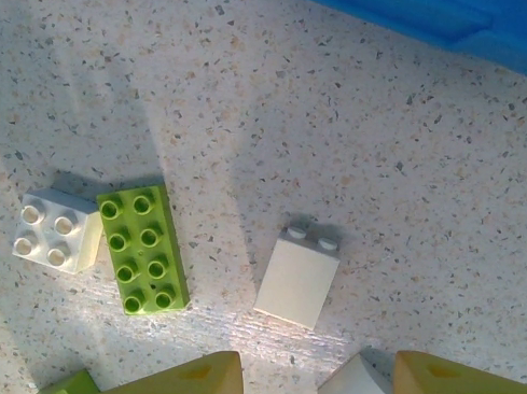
Horizontal move in the image needed to bring the small white brick located at (58, 228) to the half-hidden white brick located at (301, 271): right.
To place the half-hidden white brick located at (301, 271) at the long green brick located at (135, 214), the robot would have to move it horizontally to the left in the image.
